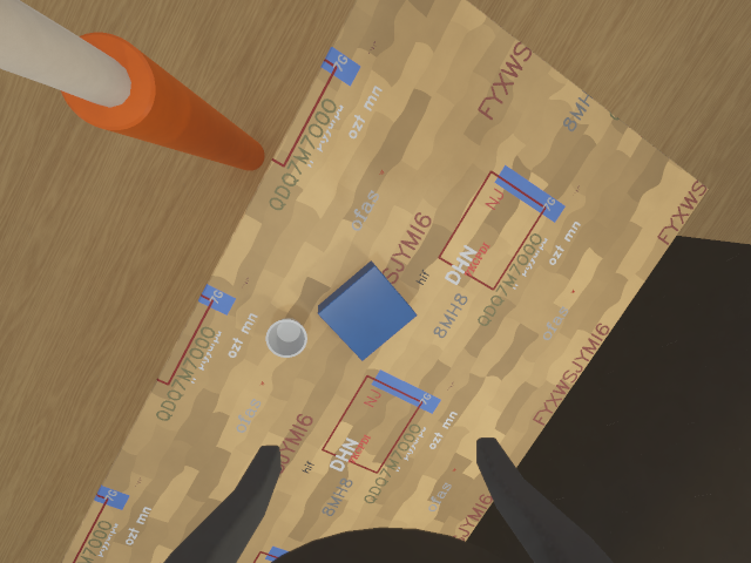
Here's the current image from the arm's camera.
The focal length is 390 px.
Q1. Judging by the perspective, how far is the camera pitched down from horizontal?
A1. 75°.

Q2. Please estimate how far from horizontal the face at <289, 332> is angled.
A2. 0°.

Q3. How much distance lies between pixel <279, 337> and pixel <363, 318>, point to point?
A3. 11 cm.

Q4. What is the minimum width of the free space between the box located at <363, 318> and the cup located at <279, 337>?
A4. 2 cm.

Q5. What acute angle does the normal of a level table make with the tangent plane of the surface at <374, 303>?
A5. 90°.

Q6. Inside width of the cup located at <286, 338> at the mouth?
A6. 4 cm.

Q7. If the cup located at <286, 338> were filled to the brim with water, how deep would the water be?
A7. 3 cm.

